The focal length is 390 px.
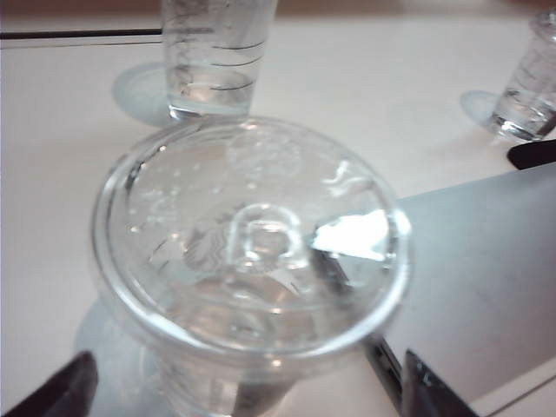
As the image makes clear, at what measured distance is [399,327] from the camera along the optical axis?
221 millimetres

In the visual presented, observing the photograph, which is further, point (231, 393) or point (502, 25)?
point (502, 25)

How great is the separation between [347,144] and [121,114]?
196mm

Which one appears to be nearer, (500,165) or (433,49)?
(500,165)

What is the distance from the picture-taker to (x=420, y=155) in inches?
14.77

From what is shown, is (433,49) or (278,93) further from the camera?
(433,49)

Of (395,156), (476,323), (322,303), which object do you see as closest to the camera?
(322,303)

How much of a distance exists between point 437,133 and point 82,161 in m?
0.329

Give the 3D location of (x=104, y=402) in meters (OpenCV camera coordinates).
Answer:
(-0.085, 0.091, 0.187)

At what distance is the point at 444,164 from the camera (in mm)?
373

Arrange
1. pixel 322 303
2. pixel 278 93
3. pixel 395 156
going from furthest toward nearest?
pixel 278 93 → pixel 395 156 → pixel 322 303

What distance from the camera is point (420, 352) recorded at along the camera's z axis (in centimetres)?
21.3

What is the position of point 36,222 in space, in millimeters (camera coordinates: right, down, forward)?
(-152, 8, 243)

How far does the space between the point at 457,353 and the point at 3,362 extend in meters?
0.232

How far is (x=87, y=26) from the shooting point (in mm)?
406

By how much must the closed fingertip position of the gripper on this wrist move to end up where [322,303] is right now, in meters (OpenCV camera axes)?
(0.019, -0.013, 0.007)

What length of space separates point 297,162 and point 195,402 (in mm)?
98

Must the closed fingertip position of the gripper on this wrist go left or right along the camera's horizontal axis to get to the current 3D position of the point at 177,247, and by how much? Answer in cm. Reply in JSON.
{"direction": "left", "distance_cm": 1.8}

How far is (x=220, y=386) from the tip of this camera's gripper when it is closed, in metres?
0.033

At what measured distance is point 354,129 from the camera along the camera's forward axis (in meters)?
0.382

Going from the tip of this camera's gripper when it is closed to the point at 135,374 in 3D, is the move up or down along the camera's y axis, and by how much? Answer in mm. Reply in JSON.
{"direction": "down", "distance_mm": 44}

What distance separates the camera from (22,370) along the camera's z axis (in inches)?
7.42

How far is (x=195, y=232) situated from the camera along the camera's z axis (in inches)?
4.08

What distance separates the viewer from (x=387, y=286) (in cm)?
11.0

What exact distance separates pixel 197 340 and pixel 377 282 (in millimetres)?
51

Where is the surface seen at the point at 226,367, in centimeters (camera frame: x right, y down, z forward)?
(-1.3, 3.6, 9.0)

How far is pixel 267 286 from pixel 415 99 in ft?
1.327
